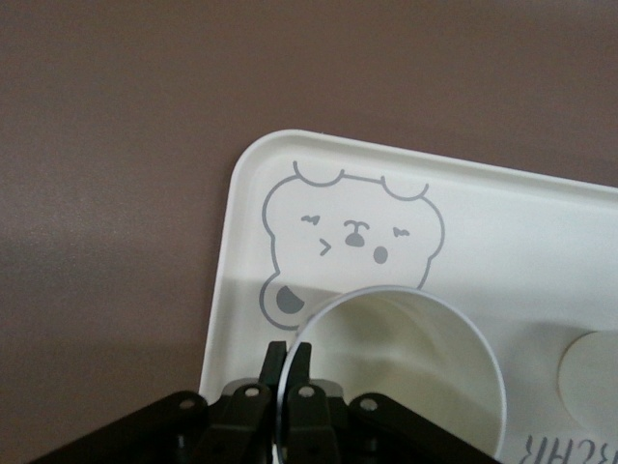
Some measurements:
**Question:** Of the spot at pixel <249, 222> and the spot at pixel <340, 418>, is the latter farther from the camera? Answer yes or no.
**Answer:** no

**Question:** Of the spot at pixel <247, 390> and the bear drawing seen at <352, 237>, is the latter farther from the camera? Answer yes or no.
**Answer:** yes

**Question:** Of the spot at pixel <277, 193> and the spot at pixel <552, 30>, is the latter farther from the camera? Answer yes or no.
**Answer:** yes

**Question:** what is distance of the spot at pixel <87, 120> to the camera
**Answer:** 7.7 inches

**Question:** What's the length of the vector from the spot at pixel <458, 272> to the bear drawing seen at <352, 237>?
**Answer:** 2.5 inches

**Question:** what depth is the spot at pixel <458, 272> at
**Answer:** 8.4 inches

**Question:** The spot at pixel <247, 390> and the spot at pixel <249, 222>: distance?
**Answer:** 3.9 inches

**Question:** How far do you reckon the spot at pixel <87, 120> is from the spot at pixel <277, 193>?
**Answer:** 4.2 inches

